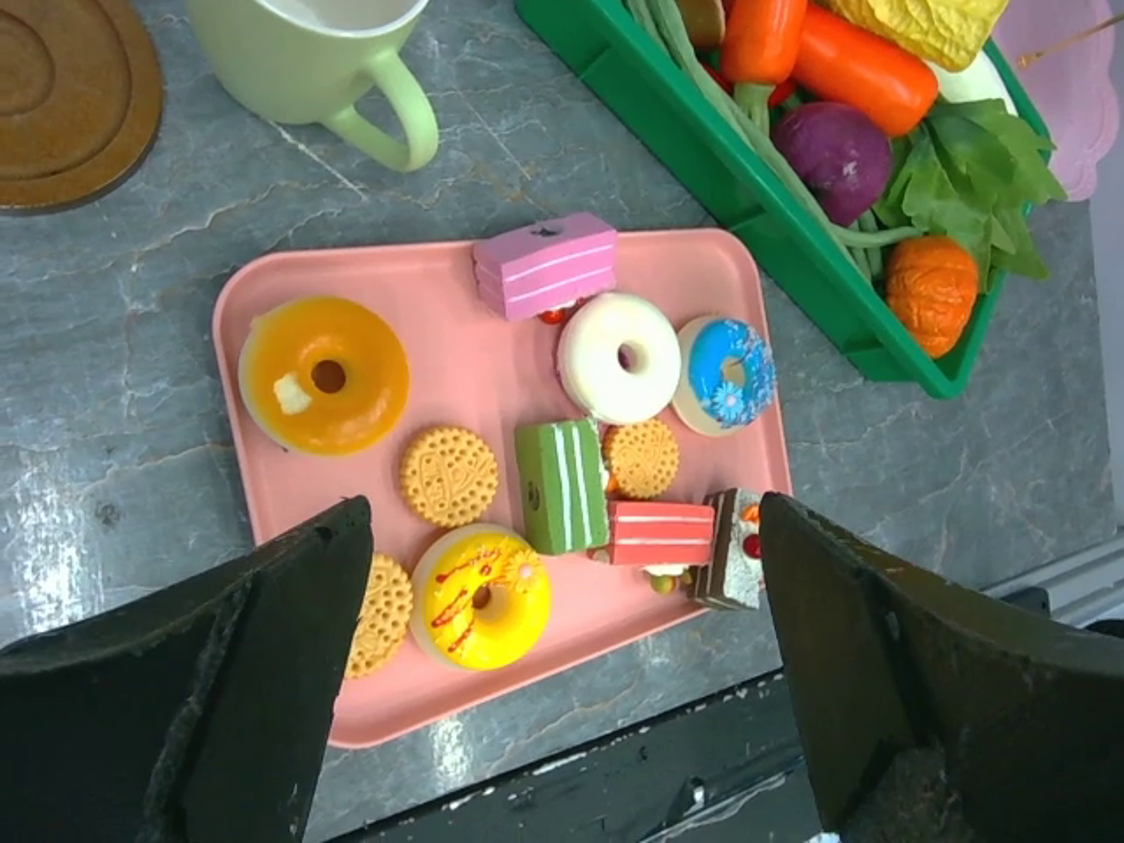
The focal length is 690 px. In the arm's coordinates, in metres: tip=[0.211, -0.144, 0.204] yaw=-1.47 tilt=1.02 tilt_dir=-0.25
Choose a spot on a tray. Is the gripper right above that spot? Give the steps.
Tray: pixel (482, 369)
Going straight down, the gripper lands at: (363, 490)
Gap right in the picture ≈ 0.057 m
Gap up in the picture ≈ 0.060 m
Picture right, in the arm's axes = (cos(yaw), sin(yaw)) = (cos(-1.47), sin(-1.47)) = (0.101, -0.995)
Picture up, in the arm's axes = (-sin(yaw), cos(yaw)) = (0.995, 0.101)
Move = gap right * picture right + gap up * picture up = 0.057 * (0.101, -0.995) + 0.060 * (0.995, 0.101) = (0.065, -0.051) m
New position = tip + move = (0.211, -0.144) + (0.065, -0.051) = (0.276, -0.195) m
Distance to move = sqrt(0.065^2 + (-0.051)^2) = 0.083 m
Lined up (within 0.02 m)? 0.083 >= 0.02, so no
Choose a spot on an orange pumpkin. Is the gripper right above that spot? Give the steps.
Orange pumpkin: pixel (931, 273)
Going straight down, the gripper lands at: (363, 490)
Gap right in the picture ≈ 0.325 m
Gap up in the picture ≈ 0.131 m
Picture right, in the arm's axes = (cos(yaw), sin(yaw)) = (cos(-1.47), sin(-1.47)) = (0.101, -0.995)
Picture up, in the arm's axes = (-sin(yaw), cos(yaw)) = (0.995, 0.101)
Move = gap right * picture right + gap up * picture up = 0.325 * (0.101, -0.995) + 0.131 * (0.995, 0.101) = (0.163, -0.310) m
New position = tip + move = (0.211, -0.144) + (0.163, -0.310) = (0.374, -0.454) m
Distance to move = sqrt(0.163^2 + (-0.310)^2) = 0.350 m
Lined up (within 0.02 m)? 0.350 >= 0.02, so no
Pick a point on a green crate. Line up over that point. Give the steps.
Green crate: pixel (594, 36)
Going straight down, the gripper lands at: (363, 490)
Gap right in the picture ≈ 0.098 m
Gap up in the picture ≈ 0.226 m
Picture right, in the arm's axes = (cos(yaw), sin(yaw)) = (cos(-1.47), sin(-1.47)) = (0.101, -0.995)
Picture up, in the arm's axes = (-sin(yaw), cos(yaw)) = (0.995, 0.101)
Move = gap right * picture right + gap up * picture up = 0.098 * (0.101, -0.995) + 0.226 * (0.995, 0.101) = (0.235, -0.075) m
New position = tip + move = (0.211, -0.144) + (0.235, -0.075) = (0.446, -0.219) m
Distance to move = sqrt(0.235^2 + (-0.075)^2) = 0.247 m
Already lined up (within 0.02 m)? 0.247 >= 0.02, so no
